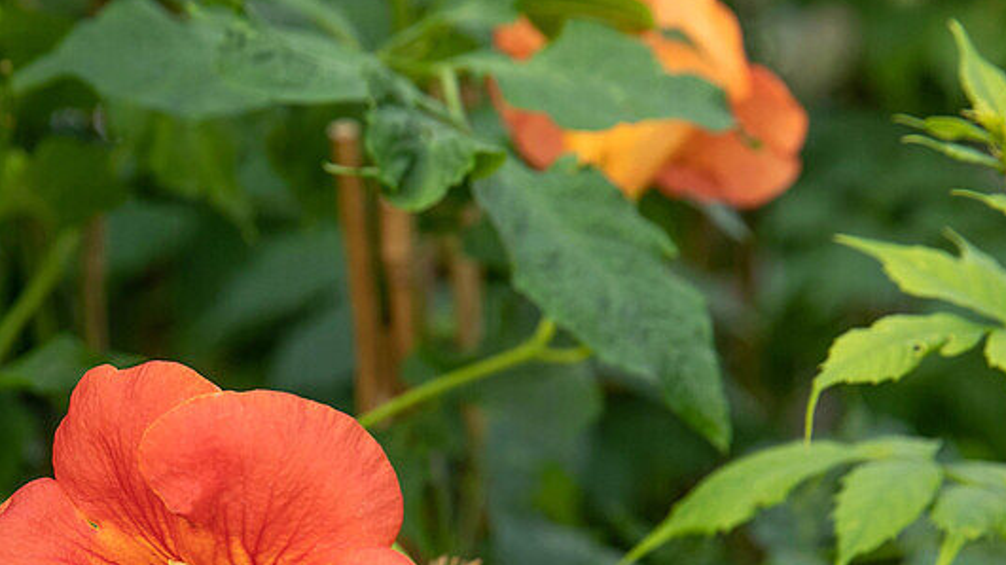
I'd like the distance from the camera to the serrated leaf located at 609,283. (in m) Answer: 0.419 m
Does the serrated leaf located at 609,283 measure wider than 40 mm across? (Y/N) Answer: N
